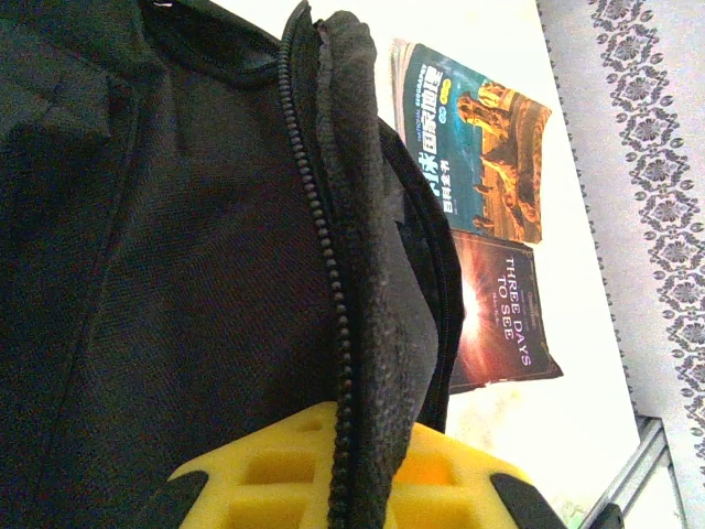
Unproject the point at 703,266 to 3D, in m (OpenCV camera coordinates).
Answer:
(0.494, -0.003, 0.591)

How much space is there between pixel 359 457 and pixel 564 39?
79.1 centimetres

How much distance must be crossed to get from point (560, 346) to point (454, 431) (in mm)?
214

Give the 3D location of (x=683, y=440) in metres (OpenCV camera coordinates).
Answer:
(0.512, 0.260, 0.648)

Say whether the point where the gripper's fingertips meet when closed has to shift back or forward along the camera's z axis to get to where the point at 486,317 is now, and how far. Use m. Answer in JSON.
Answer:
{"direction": "forward", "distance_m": 0.311}

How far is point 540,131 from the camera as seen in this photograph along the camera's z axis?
502 mm

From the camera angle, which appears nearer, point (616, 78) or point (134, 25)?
point (134, 25)

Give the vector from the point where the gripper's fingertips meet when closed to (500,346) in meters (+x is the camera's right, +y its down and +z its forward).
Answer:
(0.146, 0.040, 0.315)

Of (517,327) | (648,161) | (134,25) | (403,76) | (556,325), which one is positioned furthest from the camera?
(648,161)

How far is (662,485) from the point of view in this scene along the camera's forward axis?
0.638 metres

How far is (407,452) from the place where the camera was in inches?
2.79

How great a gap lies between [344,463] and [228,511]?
1.8cm

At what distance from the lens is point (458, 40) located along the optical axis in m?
0.471

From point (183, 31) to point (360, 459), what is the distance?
0.229m

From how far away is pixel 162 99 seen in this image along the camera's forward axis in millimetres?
201

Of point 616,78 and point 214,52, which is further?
point 616,78

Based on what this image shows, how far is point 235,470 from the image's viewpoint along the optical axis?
65 mm

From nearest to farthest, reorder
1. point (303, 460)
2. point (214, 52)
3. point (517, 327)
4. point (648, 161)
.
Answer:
1. point (303, 460)
2. point (214, 52)
3. point (517, 327)
4. point (648, 161)

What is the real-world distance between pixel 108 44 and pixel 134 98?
0.084 ft

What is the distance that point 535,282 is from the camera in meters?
0.475

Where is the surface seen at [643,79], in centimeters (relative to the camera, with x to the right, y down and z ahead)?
(42.0, -26.5, 60.2)

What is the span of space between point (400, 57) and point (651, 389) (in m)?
0.634

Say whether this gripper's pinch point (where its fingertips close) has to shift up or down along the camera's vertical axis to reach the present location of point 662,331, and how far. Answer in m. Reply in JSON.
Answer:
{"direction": "down", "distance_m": 0.060}

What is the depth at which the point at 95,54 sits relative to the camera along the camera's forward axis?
189mm

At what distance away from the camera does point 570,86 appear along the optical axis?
67.5 cm

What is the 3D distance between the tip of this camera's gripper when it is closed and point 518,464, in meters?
0.404

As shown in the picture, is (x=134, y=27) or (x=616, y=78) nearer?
(x=134, y=27)
